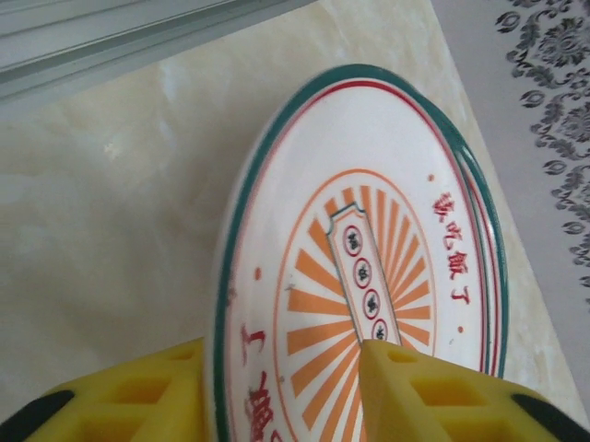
Question: Vertically, in the tool's frame, how far is it from the tool tip's line to the round plate located at [369, 231]? Answer in metres. Answer in a sentence.
Answer: It's 0.004m up.

Question: Check the distance from my fingertips to the metal frame rail located at [112, 47]. Answer in metres. Tell me briefly.
Answer: My estimate: 0.121m.

Question: The round plate located at [369, 231] — left of the gripper or not?
Answer: no

Question: Forward distance along the gripper's axis, fingertips to the round plate located at [369, 231]? Answer in metres. Tell me briefly.
Answer: About 0.063m, forward only.

